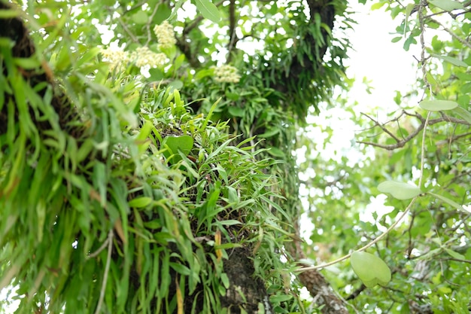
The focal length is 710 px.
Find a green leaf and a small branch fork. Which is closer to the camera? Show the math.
Green leaf: at (399, 190), depth ≈ 105.1 cm
Small branch fork: at (413, 133), depth ≈ 146.5 cm
Compare the depths: 105.1 < 146.5
Closer to the camera: green leaf
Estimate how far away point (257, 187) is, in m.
1.085
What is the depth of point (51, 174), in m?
0.843
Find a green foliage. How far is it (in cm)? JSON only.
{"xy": [370, 269], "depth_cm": 103.6}
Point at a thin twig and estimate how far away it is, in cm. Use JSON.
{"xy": [369, 244], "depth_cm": 105.5}
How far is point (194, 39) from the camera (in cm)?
200.4
